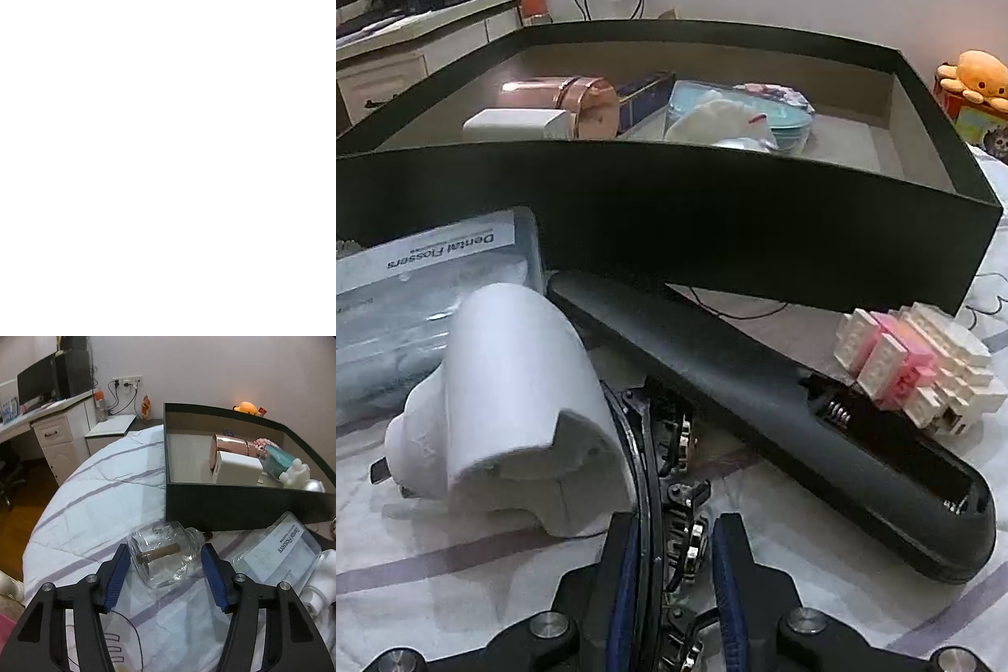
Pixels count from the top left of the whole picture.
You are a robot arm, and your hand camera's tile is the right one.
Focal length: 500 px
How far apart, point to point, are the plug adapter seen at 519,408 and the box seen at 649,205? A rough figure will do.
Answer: Best guess: 4 inches.
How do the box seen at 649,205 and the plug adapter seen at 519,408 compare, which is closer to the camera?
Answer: The plug adapter is closer.
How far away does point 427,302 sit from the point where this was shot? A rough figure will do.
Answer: 5 inches or so.
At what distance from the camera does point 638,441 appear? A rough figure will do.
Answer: 5 inches.
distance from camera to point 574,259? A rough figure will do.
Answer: Somewhere near 7 inches.
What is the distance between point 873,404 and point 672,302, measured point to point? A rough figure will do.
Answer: Just about 3 inches.
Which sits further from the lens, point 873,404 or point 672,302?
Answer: That would be point 672,302.
